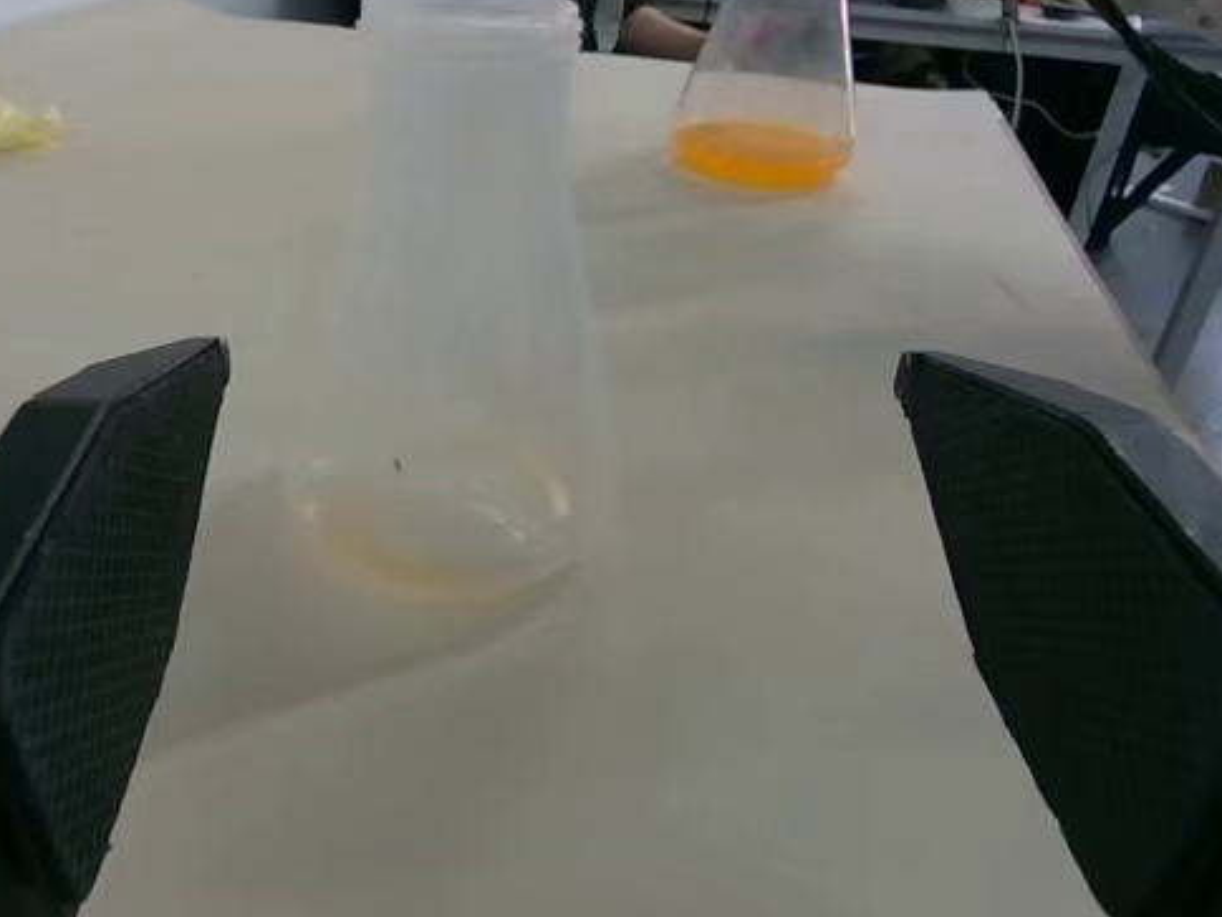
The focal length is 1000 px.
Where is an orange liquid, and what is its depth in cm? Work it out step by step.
Position in the image: (738, 155)
Edges: (676, 149), (845, 164)
Size in pixels = √((845 - 676)² + (164 - 149)²) = 170 px
Physical size ≈ 8.4 cm
Distance from the camera = focal length · physical size / size in pixels = 1000 · 8.4 / 170 = 49.4 cm
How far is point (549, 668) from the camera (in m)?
0.204
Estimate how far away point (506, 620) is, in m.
0.216
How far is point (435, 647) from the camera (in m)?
0.207
